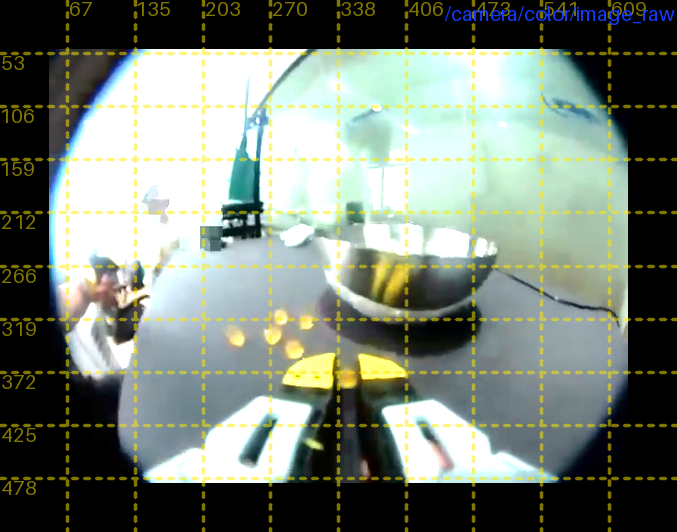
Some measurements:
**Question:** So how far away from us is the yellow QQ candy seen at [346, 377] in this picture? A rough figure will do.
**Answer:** The yellow QQ candy seen at [346, 377] has a depth from the camera of 5 in.

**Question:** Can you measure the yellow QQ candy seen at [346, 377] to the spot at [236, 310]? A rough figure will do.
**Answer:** The straight-line distance between the yellow QQ candy seen at [346, 377] and the spot at [236, 310] is 6 in.

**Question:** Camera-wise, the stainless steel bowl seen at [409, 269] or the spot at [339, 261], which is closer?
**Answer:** Of the stainless steel bowl seen at [409, 269] and the spot at [339, 261], the camera is closer to the stainless steel bowl seen at [409, 269].

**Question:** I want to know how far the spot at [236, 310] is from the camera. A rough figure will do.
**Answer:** Seen from the camera, the spot at [236, 310] lies at a depth of 8 in.

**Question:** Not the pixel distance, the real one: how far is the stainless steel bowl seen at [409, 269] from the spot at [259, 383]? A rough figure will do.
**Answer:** The distance separating the stainless steel bowl seen at [409, 269] and the spot at [259, 383] is roughly 5 in.

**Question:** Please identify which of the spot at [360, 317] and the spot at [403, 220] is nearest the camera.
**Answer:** Comparing the spot at [360, 317] with the spot at [403, 220], the nearer to the camera is the spot at [360, 317].

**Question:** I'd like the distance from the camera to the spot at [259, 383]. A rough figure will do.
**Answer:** The spot at [259, 383] lies at roughly 4 in from the camera.

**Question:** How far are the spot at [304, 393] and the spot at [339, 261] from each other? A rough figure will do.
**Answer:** The distance separating the spot at [304, 393] and the spot at [339, 261] is roughly 4 in.

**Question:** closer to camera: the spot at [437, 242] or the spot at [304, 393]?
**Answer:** Of the spot at [437, 242] and the spot at [304, 393], the one in front from the camera's view is the spot at [304, 393].

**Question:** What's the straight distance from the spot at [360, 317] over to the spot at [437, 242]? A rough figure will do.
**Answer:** From the spot at [360, 317] to the spot at [437, 242] it is 6 in.

